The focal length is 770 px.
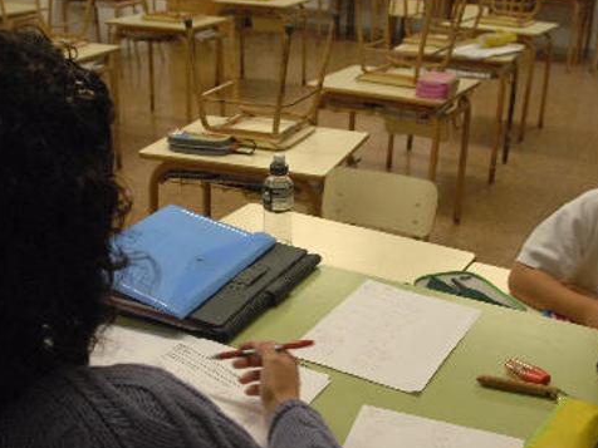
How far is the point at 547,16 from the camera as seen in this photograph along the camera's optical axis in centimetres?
796

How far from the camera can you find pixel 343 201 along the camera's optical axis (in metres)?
2.31

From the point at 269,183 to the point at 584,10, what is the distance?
21.0 feet

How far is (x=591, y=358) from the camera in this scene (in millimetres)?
1297

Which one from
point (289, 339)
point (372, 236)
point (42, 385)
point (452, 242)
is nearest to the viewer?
point (42, 385)

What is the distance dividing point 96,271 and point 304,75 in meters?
6.15

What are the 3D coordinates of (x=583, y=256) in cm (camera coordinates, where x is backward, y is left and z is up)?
(-185, -66, -8)

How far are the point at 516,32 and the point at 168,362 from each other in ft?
14.1

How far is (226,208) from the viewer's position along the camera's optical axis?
3804mm

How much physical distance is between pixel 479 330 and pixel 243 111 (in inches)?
68.1

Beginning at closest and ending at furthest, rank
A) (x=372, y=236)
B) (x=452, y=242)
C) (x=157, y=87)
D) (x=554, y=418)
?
1. (x=554, y=418)
2. (x=372, y=236)
3. (x=452, y=242)
4. (x=157, y=87)

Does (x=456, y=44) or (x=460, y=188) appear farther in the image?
(x=456, y=44)

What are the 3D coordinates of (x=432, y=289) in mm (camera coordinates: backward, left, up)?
(-1640, -279, -137)

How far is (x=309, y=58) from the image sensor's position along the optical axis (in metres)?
7.50

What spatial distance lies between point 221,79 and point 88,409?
5.48m

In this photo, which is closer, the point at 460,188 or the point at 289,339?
the point at 289,339

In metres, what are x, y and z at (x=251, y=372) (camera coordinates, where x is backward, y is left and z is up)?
(-1.16, 0.07, -0.22)

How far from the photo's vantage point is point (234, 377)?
1.18 m

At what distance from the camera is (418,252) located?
1.98m

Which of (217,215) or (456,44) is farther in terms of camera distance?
(456,44)

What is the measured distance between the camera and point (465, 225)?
12.2ft

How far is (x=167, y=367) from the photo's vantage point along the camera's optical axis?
3.96 feet

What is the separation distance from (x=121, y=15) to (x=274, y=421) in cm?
614
